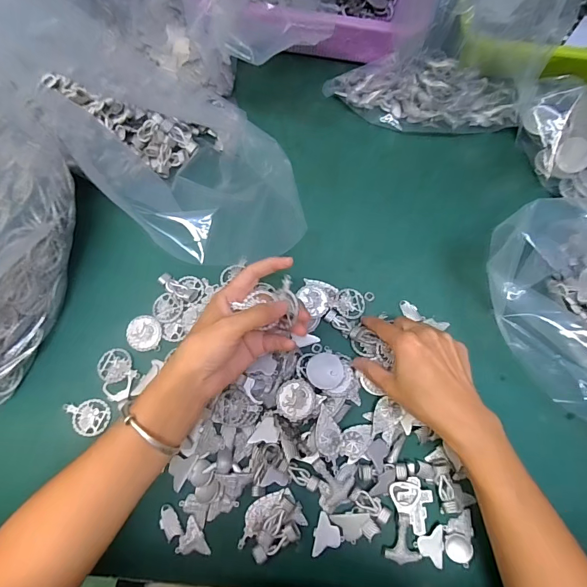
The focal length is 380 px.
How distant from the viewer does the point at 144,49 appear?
0.448 meters

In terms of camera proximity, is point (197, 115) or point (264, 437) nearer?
point (264, 437)

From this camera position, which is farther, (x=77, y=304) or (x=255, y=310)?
(x=77, y=304)

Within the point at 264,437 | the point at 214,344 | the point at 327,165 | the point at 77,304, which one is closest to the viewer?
the point at 214,344

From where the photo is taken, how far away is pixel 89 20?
43.1 centimetres

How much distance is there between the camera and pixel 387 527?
0.356 m

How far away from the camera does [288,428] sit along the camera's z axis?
1.185 ft

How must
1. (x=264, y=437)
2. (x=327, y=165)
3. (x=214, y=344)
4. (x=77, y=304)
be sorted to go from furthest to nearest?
1. (x=327, y=165)
2. (x=77, y=304)
3. (x=264, y=437)
4. (x=214, y=344)

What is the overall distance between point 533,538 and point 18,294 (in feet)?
1.508

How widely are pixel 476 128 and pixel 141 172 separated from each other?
0.420 m

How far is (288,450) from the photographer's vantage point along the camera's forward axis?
0.362m

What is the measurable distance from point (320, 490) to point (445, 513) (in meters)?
0.119

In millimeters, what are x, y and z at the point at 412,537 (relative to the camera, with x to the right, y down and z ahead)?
(110, 226, 352)

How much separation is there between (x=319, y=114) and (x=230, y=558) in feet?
1.657

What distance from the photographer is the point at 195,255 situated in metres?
0.303

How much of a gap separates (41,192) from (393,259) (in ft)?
1.179

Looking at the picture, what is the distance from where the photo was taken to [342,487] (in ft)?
1.160

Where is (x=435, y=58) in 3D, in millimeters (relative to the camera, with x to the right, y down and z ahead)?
(182, -300, 485)

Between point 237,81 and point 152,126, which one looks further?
point 237,81

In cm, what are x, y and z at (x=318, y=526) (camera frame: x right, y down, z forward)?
(2.3, 21.6, 35.2)

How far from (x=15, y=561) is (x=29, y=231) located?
252 millimetres

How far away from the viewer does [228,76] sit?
0.488 metres

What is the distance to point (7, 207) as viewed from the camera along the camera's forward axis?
1.085 feet
